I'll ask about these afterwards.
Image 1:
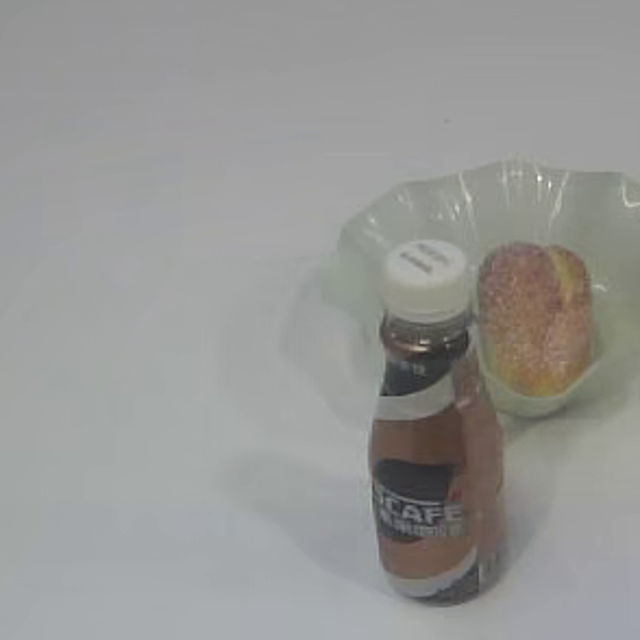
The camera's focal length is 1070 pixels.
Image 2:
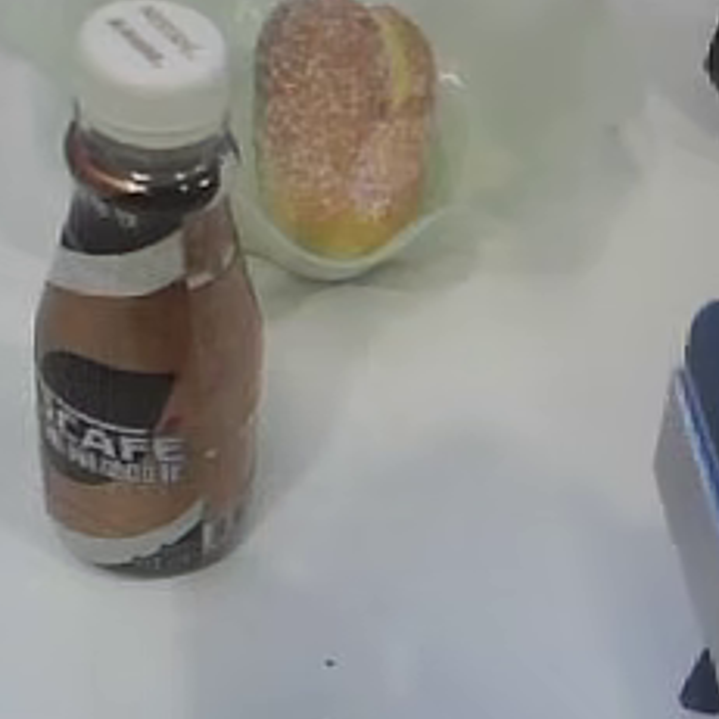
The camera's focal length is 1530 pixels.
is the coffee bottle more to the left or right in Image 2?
left
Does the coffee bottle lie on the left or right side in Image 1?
right
